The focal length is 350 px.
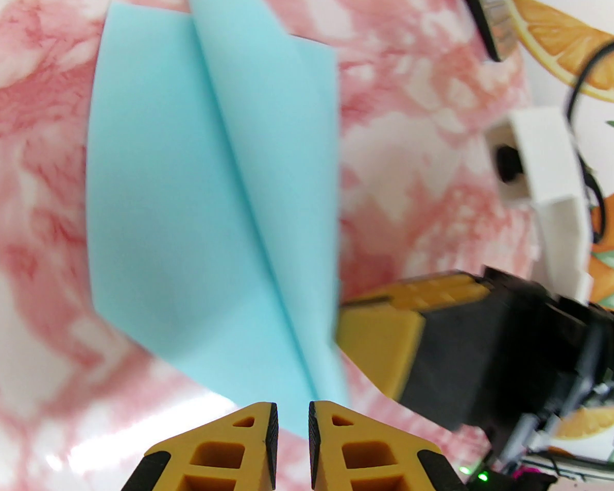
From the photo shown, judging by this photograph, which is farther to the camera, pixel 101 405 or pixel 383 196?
pixel 383 196

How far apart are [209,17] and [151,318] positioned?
0.339 ft

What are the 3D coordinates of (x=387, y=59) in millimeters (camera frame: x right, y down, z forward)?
(46, -102, 168)

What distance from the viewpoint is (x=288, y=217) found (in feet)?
0.394

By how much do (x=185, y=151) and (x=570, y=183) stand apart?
0.151 metres

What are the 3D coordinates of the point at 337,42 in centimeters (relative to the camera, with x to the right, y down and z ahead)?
(1.5, -9.6, 14.4)

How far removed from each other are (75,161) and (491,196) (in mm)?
294

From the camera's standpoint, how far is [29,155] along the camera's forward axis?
73mm

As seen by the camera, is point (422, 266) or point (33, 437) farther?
point (422, 266)

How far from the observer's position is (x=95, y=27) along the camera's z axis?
7.8 centimetres

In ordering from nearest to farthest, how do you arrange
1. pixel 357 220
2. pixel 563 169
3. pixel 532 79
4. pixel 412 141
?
pixel 563 169 → pixel 357 220 → pixel 412 141 → pixel 532 79

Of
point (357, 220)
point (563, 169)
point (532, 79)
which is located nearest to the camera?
point (563, 169)

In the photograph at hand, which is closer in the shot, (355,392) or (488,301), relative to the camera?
(488,301)

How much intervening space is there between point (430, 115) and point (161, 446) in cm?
21.5

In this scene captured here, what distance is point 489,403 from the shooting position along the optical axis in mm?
119

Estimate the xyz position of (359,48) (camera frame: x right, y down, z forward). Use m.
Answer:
(0.028, -0.099, 0.154)

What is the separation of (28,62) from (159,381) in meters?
0.115

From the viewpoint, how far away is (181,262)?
0.353ft

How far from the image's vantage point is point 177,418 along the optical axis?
0.356 ft

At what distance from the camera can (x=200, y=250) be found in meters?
0.111

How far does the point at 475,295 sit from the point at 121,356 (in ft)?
0.411

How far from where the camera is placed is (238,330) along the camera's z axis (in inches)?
4.83

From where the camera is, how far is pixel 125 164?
0.093 m
